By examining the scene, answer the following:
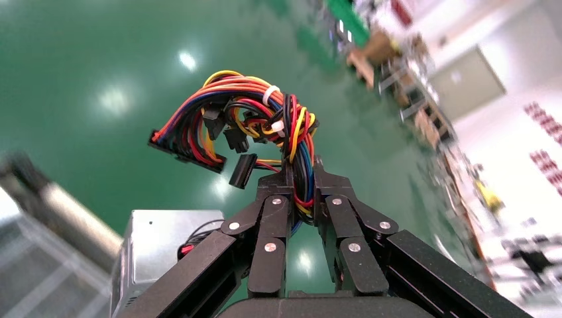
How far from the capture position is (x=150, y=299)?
0.07 meters

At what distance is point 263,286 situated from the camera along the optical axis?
0.08 metres

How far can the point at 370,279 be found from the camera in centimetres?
7.6

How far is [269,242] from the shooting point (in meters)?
0.09

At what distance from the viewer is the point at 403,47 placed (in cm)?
329.6

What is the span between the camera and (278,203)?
0.11 metres

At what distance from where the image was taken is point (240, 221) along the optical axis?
10.4cm

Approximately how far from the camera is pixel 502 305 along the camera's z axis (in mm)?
70
